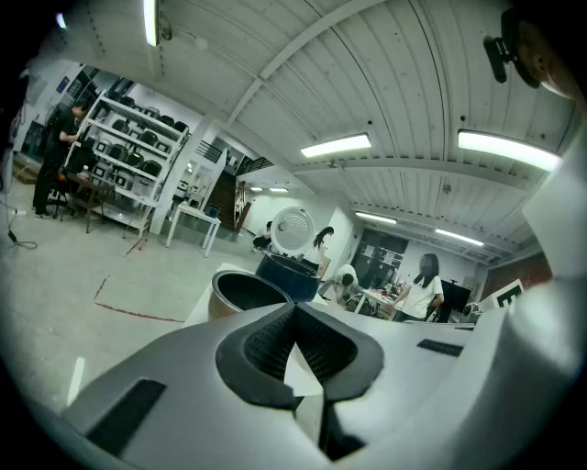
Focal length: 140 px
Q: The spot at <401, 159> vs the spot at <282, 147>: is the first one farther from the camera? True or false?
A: False.
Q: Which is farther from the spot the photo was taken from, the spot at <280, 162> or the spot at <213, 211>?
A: The spot at <280, 162>.
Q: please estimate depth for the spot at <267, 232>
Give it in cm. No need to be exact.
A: 364 centimeters.
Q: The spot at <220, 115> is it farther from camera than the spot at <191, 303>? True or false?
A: True.
